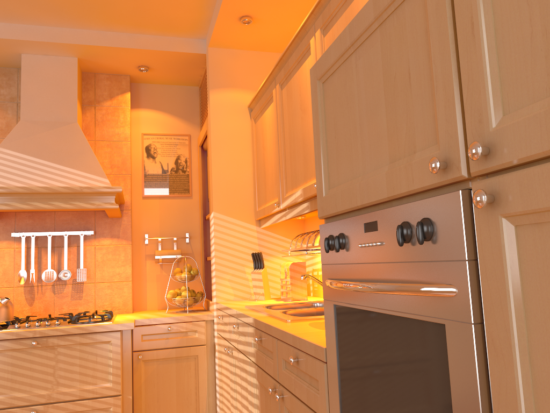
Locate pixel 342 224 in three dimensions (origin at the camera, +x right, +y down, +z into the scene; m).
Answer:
(0.16, 0.04, 1.10)

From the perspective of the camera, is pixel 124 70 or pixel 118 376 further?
pixel 124 70

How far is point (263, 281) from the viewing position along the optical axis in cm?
287

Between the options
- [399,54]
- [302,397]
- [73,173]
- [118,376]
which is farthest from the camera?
[73,173]

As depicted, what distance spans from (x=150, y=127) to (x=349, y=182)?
287 cm

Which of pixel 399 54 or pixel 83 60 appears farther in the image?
pixel 83 60

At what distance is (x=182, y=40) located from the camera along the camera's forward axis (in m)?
3.19

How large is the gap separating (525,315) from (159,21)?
2.89 meters

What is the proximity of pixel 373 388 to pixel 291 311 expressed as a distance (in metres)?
1.15

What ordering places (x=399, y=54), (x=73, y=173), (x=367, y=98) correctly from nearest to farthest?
(x=399, y=54) → (x=367, y=98) → (x=73, y=173)

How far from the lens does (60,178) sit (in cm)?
286

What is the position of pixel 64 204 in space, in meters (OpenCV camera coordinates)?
(-1.23, -0.01, 2.79)

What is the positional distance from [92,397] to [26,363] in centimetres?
40

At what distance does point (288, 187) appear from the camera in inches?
94.8

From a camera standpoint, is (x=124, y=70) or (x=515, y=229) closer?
(x=515, y=229)

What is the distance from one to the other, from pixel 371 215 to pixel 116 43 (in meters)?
2.65

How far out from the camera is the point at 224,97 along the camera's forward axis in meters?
3.11

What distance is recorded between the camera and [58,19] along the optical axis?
2.89 metres

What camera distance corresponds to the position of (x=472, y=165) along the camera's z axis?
666mm

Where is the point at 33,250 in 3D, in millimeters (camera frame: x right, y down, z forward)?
(-1597, 290, 3151)

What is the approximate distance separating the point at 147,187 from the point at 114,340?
1.26m

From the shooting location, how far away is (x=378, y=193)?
3.05 feet

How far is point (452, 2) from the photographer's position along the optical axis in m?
0.72
